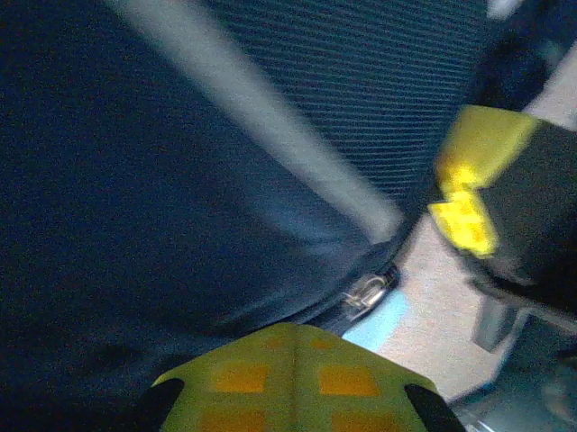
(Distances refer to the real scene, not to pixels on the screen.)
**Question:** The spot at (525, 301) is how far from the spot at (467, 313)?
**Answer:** They're about 32.8 centimetres apart.

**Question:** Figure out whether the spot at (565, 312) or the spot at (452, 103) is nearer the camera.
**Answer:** the spot at (565, 312)

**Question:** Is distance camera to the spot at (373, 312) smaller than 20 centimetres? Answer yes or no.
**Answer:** No

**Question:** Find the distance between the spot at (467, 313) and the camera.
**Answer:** About 43.8 centimetres from the camera.

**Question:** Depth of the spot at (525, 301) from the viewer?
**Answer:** 14.7 centimetres.

